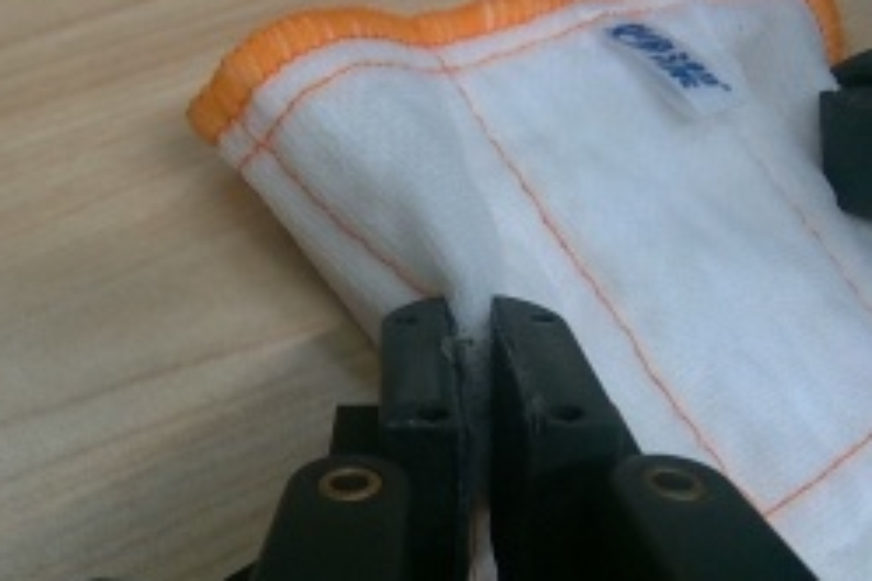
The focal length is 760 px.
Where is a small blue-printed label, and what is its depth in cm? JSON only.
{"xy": [698, 78], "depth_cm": 13.8}
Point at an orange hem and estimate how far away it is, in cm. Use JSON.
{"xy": [306, 33], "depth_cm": 9.9}
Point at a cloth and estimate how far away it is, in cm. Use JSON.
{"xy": [541, 145], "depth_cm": 12.2}
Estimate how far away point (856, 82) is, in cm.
13.6
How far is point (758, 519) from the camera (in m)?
0.07
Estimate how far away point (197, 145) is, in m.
0.12
